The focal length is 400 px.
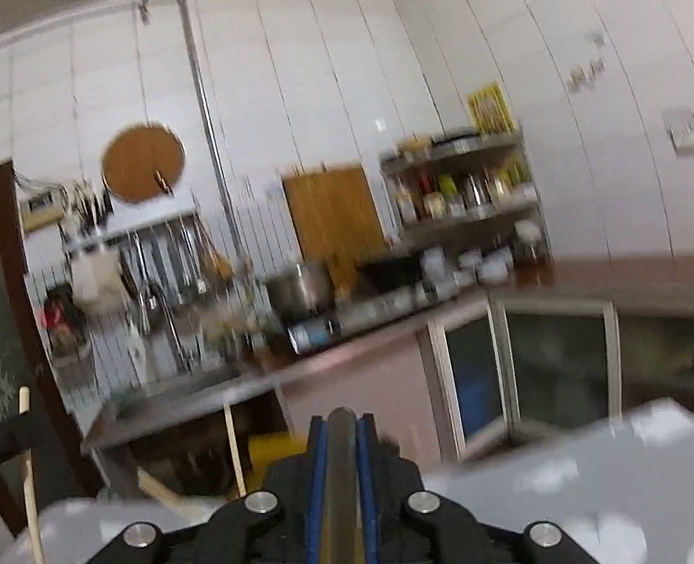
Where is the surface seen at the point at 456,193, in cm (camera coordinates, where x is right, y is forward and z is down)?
(53.7, 188.6, -44.5)

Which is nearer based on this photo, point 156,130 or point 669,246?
point 669,246

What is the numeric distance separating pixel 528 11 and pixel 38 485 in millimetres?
3149

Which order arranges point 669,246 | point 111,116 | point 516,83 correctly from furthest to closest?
point 516,83 > point 111,116 > point 669,246

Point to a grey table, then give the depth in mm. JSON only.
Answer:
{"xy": [628, 512], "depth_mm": 264}

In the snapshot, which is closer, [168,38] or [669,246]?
[669,246]

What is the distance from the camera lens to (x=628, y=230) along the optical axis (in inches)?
54.63

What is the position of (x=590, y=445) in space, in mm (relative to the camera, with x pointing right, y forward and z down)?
(300, 388, 190)

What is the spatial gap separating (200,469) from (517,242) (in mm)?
1774

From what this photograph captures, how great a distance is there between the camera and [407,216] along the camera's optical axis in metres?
1.982

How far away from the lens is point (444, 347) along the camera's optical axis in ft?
4.588

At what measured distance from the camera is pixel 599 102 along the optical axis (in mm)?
1324

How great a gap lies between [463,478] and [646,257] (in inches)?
56.72

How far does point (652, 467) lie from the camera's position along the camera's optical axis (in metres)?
0.305

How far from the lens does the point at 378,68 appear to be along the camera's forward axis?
205.0 cm

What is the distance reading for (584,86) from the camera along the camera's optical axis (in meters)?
1.356

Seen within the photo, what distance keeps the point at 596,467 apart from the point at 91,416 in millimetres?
1714

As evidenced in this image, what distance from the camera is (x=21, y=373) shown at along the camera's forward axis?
122.0 cm
